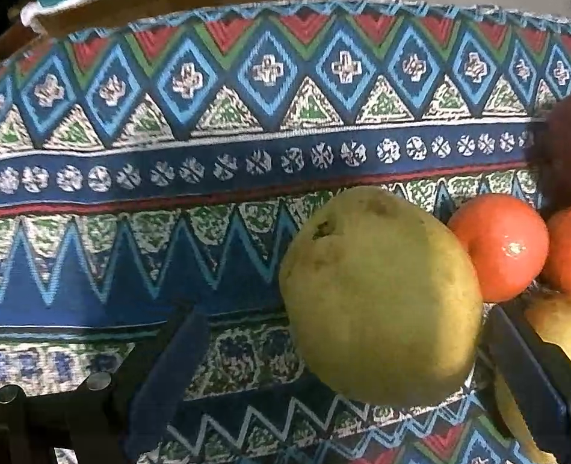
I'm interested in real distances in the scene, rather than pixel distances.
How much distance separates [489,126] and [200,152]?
0.468 feet

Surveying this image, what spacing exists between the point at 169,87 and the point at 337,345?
127 millimetres

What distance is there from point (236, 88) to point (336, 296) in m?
0.106

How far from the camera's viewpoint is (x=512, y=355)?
0.084 metres

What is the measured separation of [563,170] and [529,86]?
0.193 feet

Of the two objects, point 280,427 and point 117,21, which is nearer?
point 280,427

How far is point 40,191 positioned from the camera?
131 millimetres

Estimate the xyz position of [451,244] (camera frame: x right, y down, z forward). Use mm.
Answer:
(48, 4, 101)

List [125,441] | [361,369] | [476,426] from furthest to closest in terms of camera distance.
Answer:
[476,426], [361,369], [125,441]

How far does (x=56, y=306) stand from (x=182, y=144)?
8.7cm

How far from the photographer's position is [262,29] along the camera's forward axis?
0.499ft

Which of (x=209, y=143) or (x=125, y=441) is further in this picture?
(x=209, y=143)

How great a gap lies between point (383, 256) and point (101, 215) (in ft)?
0.373

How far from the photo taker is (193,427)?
13.1 centimetres

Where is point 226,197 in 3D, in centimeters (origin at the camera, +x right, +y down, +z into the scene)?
(-2.5, -1.4, 15.3)

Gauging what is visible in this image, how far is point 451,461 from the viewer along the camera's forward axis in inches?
5.50

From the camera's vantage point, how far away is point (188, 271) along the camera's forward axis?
0.477 ft

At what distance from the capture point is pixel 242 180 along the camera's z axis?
154 mm

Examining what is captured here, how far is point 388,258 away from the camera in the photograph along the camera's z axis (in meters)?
0.091

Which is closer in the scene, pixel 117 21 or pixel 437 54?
pixel 437 54

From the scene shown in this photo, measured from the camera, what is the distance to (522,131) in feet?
0.541

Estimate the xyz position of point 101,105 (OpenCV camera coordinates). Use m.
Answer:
(-0.085, -0.054, 0.145)

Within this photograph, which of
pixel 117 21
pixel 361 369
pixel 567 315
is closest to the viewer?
pixel 361 369
